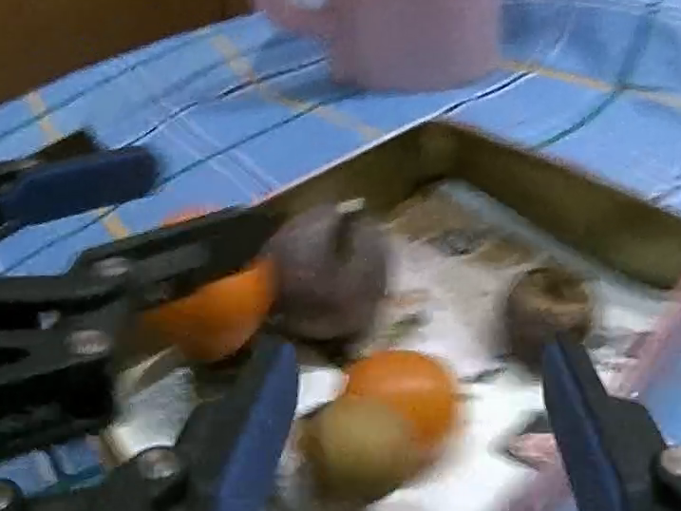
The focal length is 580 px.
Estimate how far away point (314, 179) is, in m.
0.237
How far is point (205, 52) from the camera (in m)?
0.448
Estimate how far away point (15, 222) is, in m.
0.151
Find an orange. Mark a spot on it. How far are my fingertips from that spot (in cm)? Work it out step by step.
Where the fingertips would meet: at (420, 363), depth ~ 12.9 cm
Orange: at (409, 383), depth ~ 16.4 cm
Ahead = object depth - fingertip depth = 16.4 - 12.9 = 3.5 cm
Right of the fingertips ~ -0.3 cm
Down from the fingertips ~ 1.6 cm
Distance = sqrt(ahead**2 + right**2 + down**2) = sqrt(3.5**2 + (-0.3)**2 + 1.6**2) = 3.9 cm
